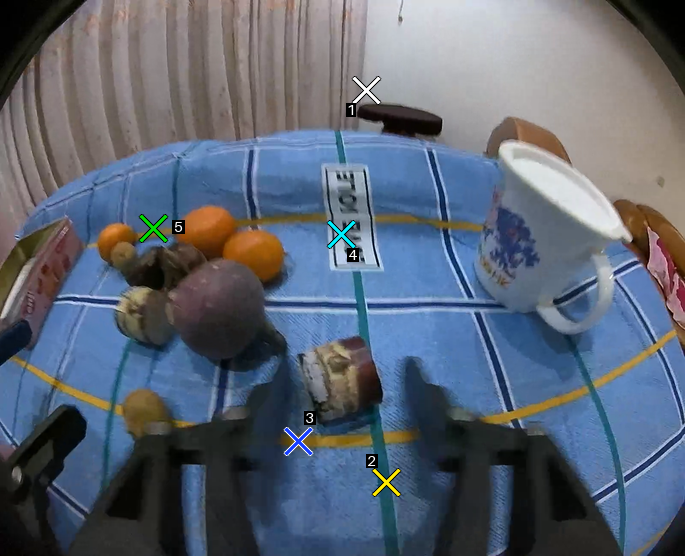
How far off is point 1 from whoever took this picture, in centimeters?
176.5
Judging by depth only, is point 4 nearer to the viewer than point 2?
No
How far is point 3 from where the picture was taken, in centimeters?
10.5
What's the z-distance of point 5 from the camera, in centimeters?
19.4
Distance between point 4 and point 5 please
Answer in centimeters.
18.0
